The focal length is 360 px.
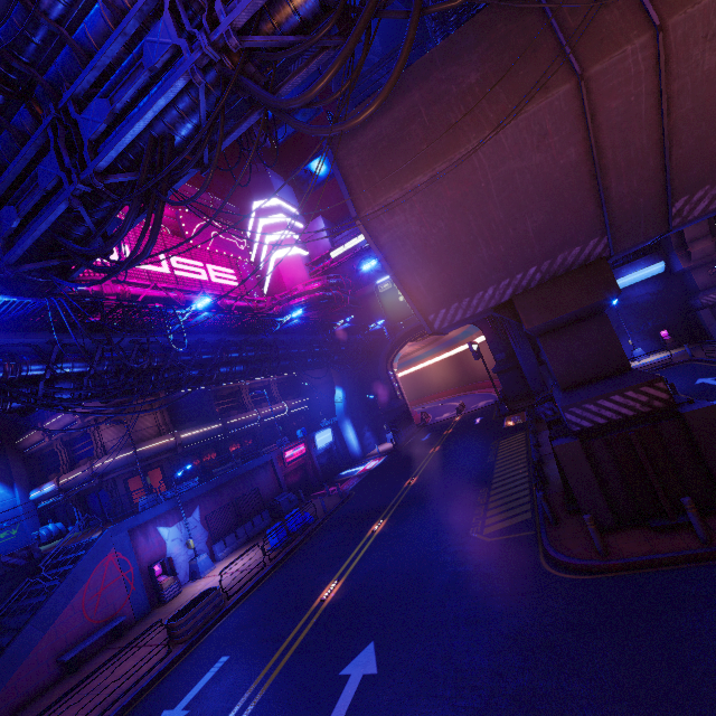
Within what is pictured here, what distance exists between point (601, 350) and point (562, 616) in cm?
732

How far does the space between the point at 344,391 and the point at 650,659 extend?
1381 inches

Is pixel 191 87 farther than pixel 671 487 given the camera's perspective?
No

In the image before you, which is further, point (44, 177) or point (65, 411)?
point (65, 411)

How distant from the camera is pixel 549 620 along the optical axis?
27.2 ft

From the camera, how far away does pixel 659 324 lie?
3372cm

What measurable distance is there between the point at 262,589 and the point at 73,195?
1642 cm

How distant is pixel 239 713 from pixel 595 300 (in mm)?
14841

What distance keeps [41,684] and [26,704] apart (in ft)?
2.06

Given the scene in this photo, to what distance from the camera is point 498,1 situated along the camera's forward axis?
6.00 m

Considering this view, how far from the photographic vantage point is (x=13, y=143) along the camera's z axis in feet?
36.2

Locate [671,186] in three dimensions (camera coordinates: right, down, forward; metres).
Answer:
(8.01, -4.38, 9.14)

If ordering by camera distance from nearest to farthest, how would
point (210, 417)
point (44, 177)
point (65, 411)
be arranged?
point (44, 177) → point (65, 411) → point (210, 417)

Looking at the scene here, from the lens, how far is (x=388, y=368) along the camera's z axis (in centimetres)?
4781

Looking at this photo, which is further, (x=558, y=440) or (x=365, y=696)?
(x=558, y=440)

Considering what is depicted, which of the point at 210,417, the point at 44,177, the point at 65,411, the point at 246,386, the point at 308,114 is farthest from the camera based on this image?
the point at 308,114

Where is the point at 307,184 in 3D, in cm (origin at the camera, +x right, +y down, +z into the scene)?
(-818, -2794, 5750)

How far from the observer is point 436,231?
1015 centimetres

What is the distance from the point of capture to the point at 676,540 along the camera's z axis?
8.96m

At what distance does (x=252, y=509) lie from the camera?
84.1 feet

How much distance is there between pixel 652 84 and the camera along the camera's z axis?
7742 millimetres

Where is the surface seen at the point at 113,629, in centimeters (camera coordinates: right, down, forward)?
(-1114, 1236, 1631)

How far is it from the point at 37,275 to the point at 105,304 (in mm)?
17237
